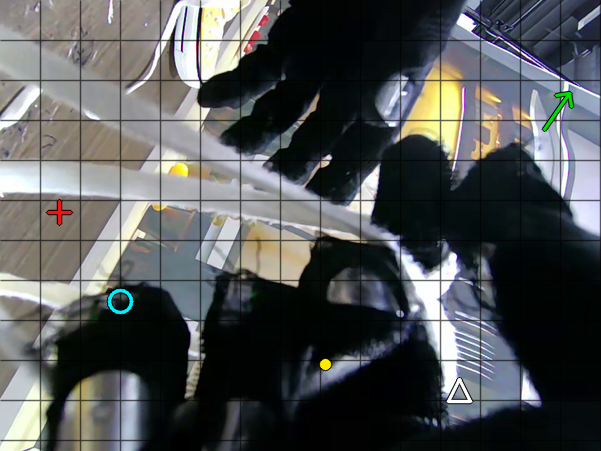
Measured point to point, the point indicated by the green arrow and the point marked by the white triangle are seven hundred nineteen millimetres apart.
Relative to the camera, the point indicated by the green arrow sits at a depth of eight hundred fifty-two millimetres.
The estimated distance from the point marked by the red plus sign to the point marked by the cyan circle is three hundred thirty-seven millimetres.
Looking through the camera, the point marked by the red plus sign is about three hundred twenty-eight millimetres away.
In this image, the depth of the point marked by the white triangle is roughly six hundred eighty-three millimetres.
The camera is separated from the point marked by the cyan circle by sixty-six millimetres.
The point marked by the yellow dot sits seventy-one millimetres from the camera.
